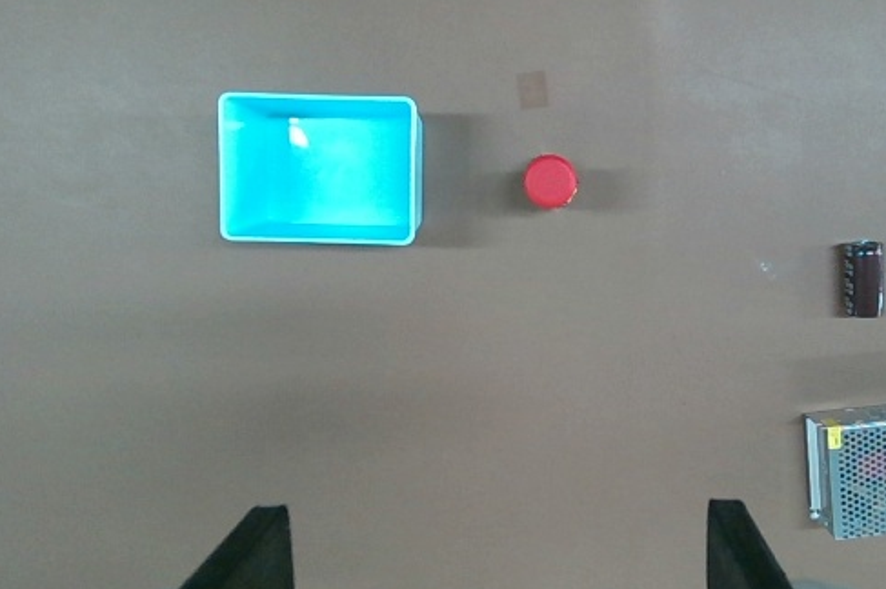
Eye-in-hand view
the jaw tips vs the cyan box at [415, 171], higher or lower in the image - lower
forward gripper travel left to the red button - 35.8 cm
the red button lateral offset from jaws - right: 1.3 cm
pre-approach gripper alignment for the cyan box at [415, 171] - left: 8.9 cm; up: 9.1 cm
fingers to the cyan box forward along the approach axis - 37.0 cm
